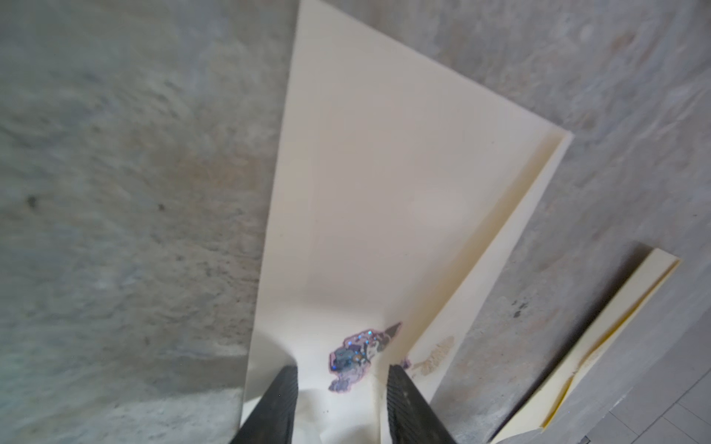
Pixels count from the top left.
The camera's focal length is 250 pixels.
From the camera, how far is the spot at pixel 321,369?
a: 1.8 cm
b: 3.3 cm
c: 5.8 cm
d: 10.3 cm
d
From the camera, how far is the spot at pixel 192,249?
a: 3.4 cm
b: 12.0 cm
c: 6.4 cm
c
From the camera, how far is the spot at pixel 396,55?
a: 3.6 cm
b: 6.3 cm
b
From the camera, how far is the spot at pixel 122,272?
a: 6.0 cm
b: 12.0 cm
a
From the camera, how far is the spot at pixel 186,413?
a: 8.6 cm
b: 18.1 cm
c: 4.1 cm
a
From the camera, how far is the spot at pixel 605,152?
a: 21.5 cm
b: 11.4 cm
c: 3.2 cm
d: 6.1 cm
b
